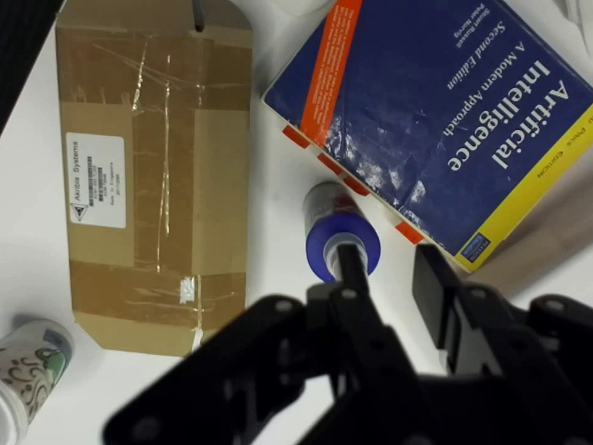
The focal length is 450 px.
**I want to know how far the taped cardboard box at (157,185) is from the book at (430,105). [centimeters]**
23.3

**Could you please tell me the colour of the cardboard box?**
Brown

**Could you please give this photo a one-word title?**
Gripper

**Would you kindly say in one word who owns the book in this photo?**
Unknown

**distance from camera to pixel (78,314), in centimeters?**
40.5

